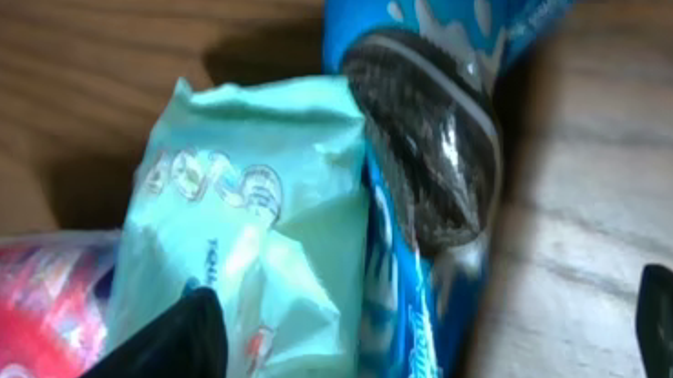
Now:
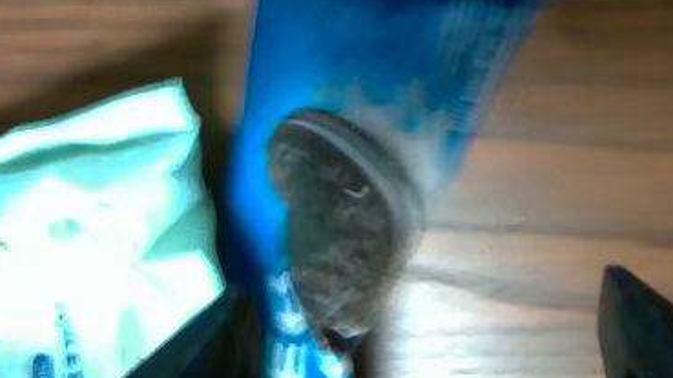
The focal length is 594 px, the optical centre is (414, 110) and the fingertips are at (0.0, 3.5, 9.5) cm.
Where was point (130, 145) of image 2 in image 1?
[307, 121]
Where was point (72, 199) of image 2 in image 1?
[250, 155]
